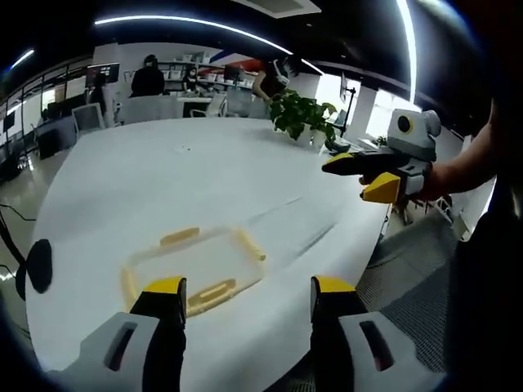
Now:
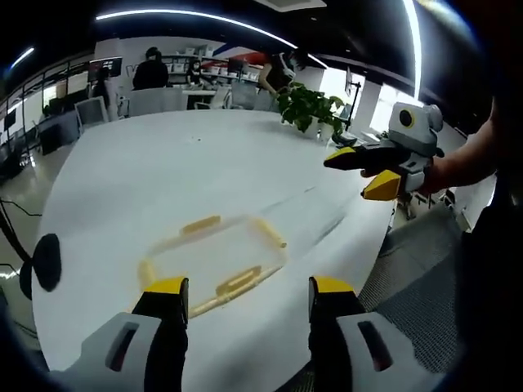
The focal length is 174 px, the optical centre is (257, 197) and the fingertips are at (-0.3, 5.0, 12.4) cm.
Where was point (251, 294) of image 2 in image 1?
[226, 305]
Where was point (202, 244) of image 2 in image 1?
[180, 255]
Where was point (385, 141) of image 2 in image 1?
[383, 148]
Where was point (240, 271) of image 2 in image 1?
[214, 283]
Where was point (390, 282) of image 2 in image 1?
[379, 294]
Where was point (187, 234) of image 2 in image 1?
[165, 245]
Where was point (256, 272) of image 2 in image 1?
[230, 284]
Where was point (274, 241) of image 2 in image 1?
[253, 253]
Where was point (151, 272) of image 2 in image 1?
[131, 281]
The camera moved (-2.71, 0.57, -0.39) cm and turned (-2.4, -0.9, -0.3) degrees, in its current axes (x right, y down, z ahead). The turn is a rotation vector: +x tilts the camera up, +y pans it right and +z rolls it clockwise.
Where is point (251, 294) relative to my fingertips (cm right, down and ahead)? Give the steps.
Same point in image 1: (226, 305)
Lens distortion: too large to triangulate
Depth ~ 18.5 cm
Right of the camera ~ -0.7 cm
Down from the camera ~ 11.6 cm
Offset = (right, down, depth) - fingertips = (-0.7, 11.6, 18.5) - (-0.3, 5.0, 12.4) = (-0.4, 6.6, 6.1) cm
Would closing now pinch that exact spot? no
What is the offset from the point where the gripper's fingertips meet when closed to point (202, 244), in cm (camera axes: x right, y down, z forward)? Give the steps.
Same point in image 1: (180, 255)
Lens distortion: too large to triangulate
Depth ~ 22.9 cm
Right of the camera ~ -7.7 cm
Down from the camera ~ 6.6 cm
Offset = (right, down, depth) - fingertips = (-7.7, 6.6, 22.9) - (-0.3, 5.0, 12.4) = (-7.4, 1.6, 10.5) cm
Would closing now pinch that exact spot? no
